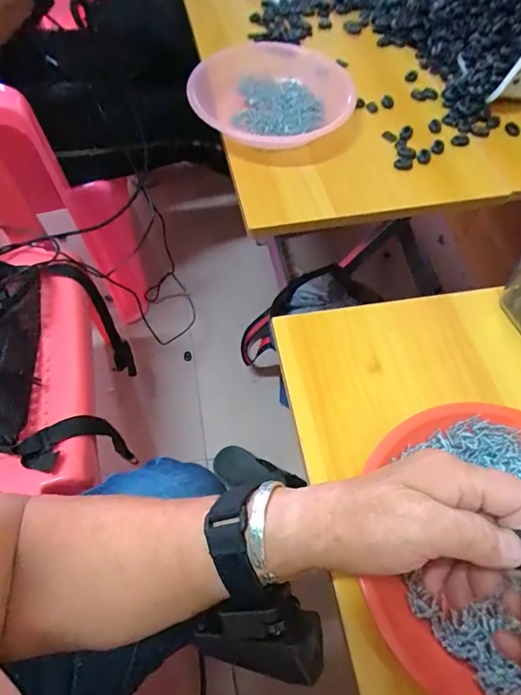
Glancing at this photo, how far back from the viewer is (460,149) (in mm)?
530

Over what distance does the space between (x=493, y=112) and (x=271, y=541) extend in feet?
1.92

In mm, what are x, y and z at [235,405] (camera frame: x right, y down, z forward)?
(-52, 120, 925)

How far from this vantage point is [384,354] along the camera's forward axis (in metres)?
0.38

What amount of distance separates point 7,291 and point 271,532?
1.783 ft

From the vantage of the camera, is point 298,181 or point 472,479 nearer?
point 472,479

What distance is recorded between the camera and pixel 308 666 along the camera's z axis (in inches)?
9.47

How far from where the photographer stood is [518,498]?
0.722 ft

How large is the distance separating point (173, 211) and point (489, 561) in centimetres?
108.0

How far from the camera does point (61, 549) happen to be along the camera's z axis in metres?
0.27

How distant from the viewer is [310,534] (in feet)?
0.76

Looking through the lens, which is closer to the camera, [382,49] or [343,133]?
[343,133]

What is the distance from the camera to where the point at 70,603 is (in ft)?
0.87

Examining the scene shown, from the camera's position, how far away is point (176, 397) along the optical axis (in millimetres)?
921

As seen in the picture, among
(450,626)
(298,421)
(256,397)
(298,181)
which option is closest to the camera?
(450,626)

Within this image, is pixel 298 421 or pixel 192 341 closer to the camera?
pixel 298 421

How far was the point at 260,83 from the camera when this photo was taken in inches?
22.69

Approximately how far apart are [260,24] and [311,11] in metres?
0.08

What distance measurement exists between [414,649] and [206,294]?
32.46 inches

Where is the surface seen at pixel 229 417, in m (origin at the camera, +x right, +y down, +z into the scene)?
(-0.064, 0.142, 0.922)

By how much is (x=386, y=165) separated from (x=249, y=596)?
0.47 m

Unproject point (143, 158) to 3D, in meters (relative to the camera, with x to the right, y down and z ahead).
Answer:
(-0.201, -0.325, 0.775)

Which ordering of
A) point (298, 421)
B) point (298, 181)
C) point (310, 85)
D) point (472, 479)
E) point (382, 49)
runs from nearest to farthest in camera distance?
point (472, 479) < point (298, 421) < point (298, 181) < point (310, 85) < point (382, 49)
